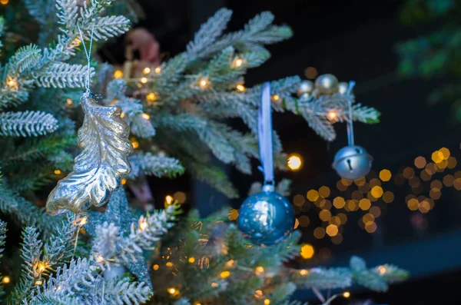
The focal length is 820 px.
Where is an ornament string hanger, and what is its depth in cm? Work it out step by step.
Position in the image: (266, 136)
Opposite edges: (264, 84), (267, 184)
Size in pixels = √((267 - 264)² + (184 - 84)²) = 100 px
Physical size ≈ 14.3 cm
Depth = focal length × physical size / size in pixels = 820 × 14.3 / 100 = 117.3 cm
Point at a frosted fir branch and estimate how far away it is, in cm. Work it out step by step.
Position in the image: (352, 276)
Opposite edges: (293, 279), (407, 274)
Size in pixels = √((407 - 293)² + (279 - 274)²) = 114 px
Physical size ≈ 18.0 cm
Depth = focal length × physical size / size in pixels = 820 × 18.0 / 114 = 129.5 cm
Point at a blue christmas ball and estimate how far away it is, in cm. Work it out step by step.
Position in the image: (266, 217)
Opposite edges: (252, 243), (279, 193)
Size in pixels = √((279 - 252)² + (243 - 193)²) = 57 px
Physical size ≈ 7.4 cm
Depth = focal length × physical size / size in pixels = 820 × 7.4 / 57 = 106.5 cm
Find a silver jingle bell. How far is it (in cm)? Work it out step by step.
Position in the image: (352, 162)
Opposite edges: (333, 163), (371, 161)
Size in pixels = √((371 - 333)² + (163 - 161)²) = 38 px
Physical size ≈ 5.4 cm
Depth = focal length × physical size / size in pixels = 820 × 5.4 / 38 = 116.5 cm
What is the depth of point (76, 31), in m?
0.994
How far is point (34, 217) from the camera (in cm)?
105.5
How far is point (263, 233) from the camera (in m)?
1.079
